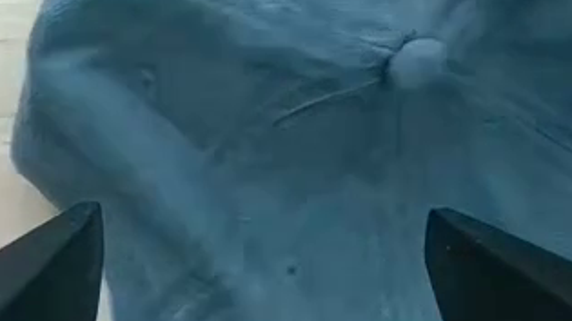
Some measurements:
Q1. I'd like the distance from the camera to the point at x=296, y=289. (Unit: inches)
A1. Around 6.4 in.

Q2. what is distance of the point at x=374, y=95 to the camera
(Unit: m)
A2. 0.166 m from the camera.

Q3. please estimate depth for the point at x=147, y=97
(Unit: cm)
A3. Depth: 14.2 cm.

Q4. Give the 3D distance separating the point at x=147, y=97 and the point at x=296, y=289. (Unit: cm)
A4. It's about 6.6 cm.

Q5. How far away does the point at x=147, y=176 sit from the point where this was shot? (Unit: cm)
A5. It's about 13.9 cm away.

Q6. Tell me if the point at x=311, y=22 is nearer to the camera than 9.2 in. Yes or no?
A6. yes

